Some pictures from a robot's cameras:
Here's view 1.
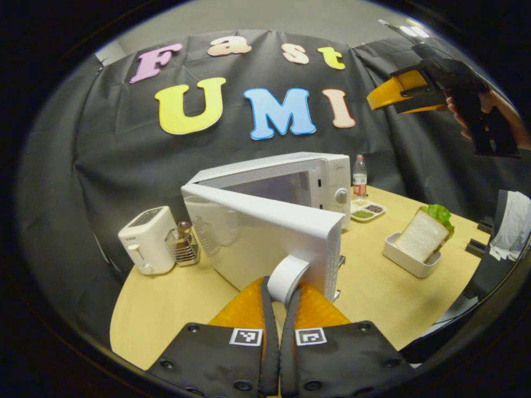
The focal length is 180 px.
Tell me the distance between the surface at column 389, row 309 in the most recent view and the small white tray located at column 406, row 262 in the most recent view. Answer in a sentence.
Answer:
The 3D distance between the surface at column 389, row 309 in the most recent view and the small white tray located at column 406, row 262 in the most recent view comes to 142 millimetres.
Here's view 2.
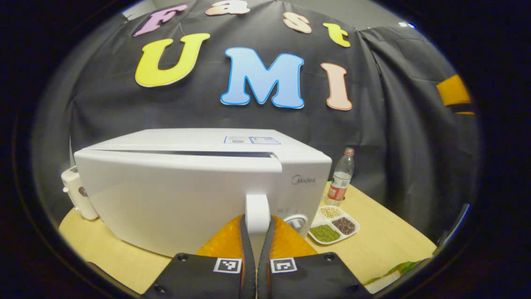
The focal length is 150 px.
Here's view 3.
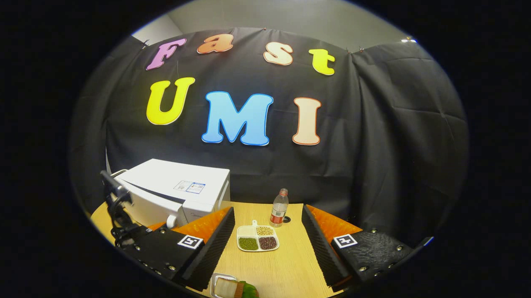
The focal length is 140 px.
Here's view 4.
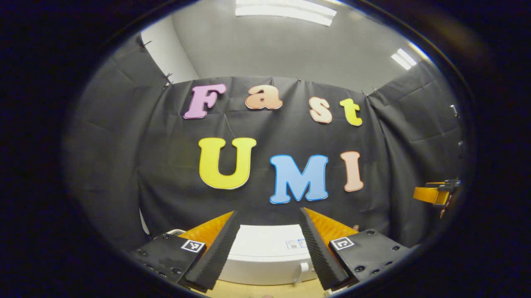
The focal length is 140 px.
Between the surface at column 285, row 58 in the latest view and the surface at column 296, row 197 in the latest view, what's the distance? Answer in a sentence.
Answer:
In the real scene, the surface at column 285, row 58 in the latest view and the surface at column 296, row 197 in the latest view are separated by 2258 millimetres, point to point.
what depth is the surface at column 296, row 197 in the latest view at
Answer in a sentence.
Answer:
The range from the camera to the surface at column 296, row 197 in the latest view is 683 millimetres.
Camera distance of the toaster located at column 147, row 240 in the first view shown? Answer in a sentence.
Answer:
The image puts the toaster located at column 147, row 240 in the first view shown at a depth of 403 millimetres.
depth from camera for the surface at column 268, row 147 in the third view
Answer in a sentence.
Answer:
The surface at column 268, row 147 in the third view appears at a camera distance of 702 millimetres.
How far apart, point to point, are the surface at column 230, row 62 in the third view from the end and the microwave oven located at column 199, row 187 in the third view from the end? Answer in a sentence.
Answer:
The distance from the surface at column 230, row 62 in the third view from the end to the microwave oven located at column 199, row 187 in the third view from the end is 589 millimetres.
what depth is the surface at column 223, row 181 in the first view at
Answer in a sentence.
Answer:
The camera depth at the surface at column 223, row 181 in the first view is 412 millimetres.
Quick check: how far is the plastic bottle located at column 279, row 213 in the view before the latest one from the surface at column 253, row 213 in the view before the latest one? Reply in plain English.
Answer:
Straight-line distance, the plastic bottle located at column 279, row 213 in the view before the latest one to the surface at column 253, row 213 in the view before the latest one: 162 millimetres.
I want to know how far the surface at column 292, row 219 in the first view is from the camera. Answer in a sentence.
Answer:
The surface at column 292, row 219 in the first view sits 125 millimetres from the camera.
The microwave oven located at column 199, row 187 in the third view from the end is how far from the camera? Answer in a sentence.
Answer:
The microwave oven located at column 199, row 187 in the third view from the end sits 138 millimetres from the camera.
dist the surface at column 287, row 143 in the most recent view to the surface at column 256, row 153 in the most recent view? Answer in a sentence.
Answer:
In the real scene, the surface at column 287, row 143 in the most recent view and the surface at column 256, row 153 in the most recent view are separated by 198 millimetres, point to point.
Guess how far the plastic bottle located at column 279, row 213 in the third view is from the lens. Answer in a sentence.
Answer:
The estimated depth of the plastic bottle located at column 279, row 213 in the third view from the camera is 479 millimetres.
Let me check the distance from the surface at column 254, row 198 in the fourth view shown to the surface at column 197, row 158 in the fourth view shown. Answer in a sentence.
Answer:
The straight-line distance between the surface at column 254, row 198 in the fourth view shown and the surface at column 197, row 158 in the fourth view shown is 411 millimetres.
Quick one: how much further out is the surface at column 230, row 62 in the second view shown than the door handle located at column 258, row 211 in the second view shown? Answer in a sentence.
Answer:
The depth of the surface at column 230, row 62 in the second view shown minus the depth of the door handle located at column 258, row 211 in the second view shown comes out to 383 millimetres.
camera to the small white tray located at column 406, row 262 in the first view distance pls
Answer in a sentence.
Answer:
Judging by eye, the small white tray located at column 406, row 262 in the first view is 289 millimetres from the camera.
